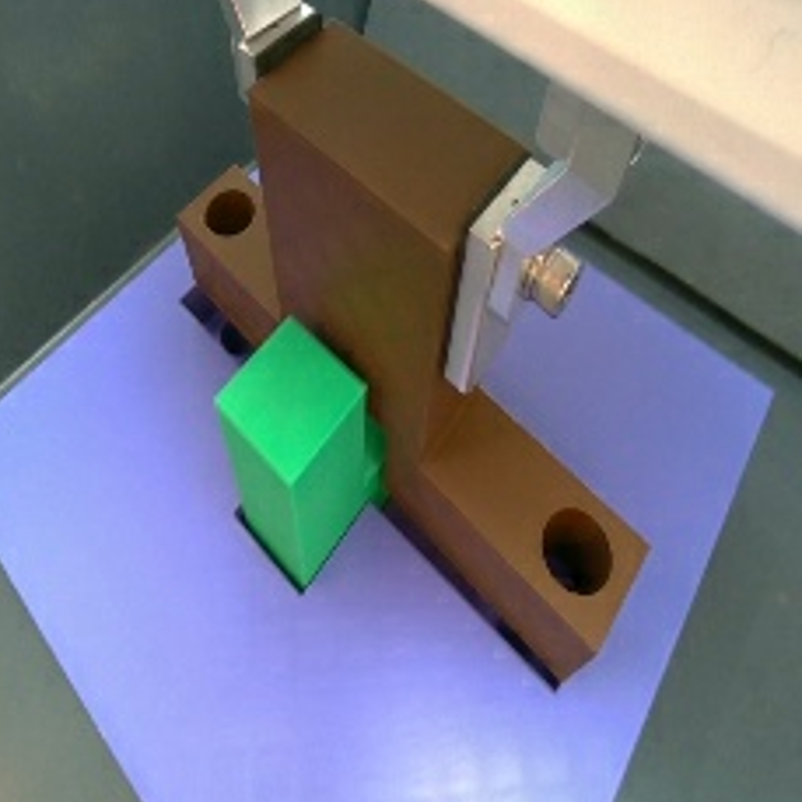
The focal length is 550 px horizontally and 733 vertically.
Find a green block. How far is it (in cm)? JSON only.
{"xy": [302, 450], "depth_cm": 14.3}
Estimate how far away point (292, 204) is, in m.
0.138
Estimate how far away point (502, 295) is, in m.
0.112
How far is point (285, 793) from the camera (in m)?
0.155
